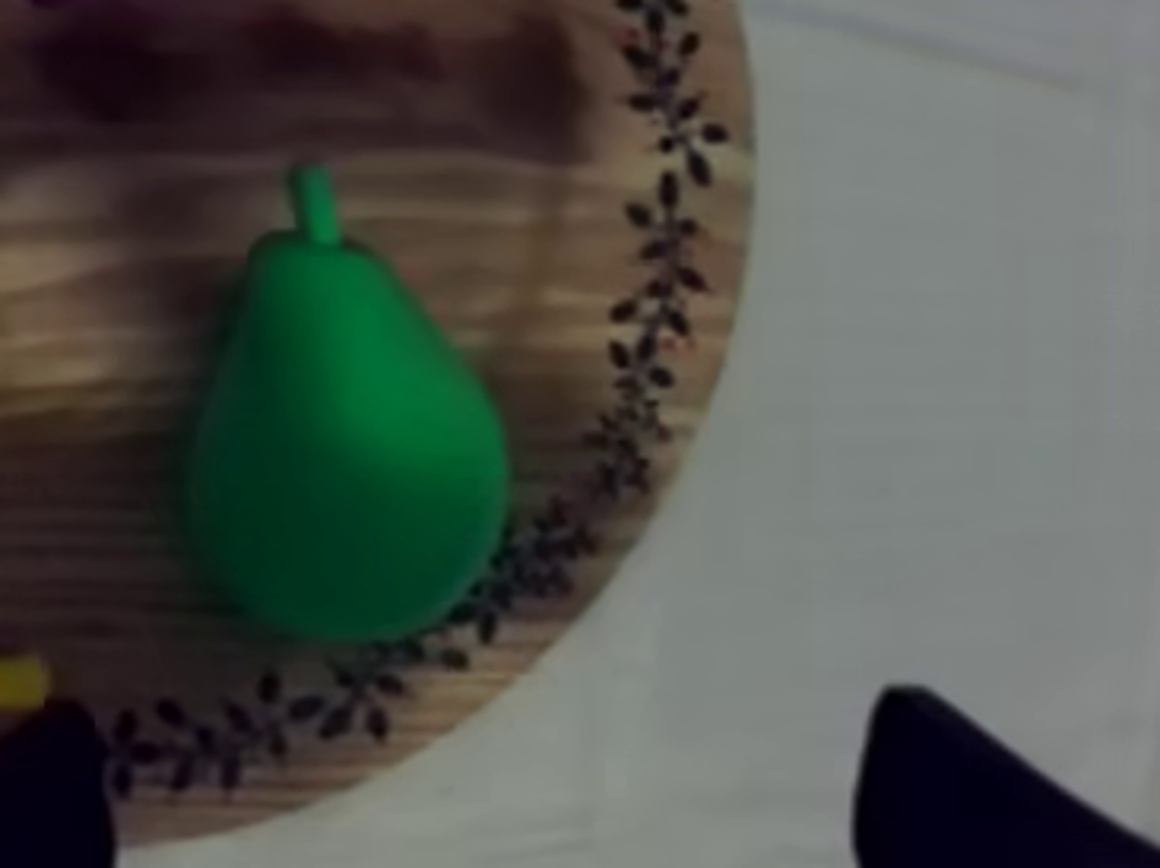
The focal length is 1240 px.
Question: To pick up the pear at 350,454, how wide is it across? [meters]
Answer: 0.056 meters wide.

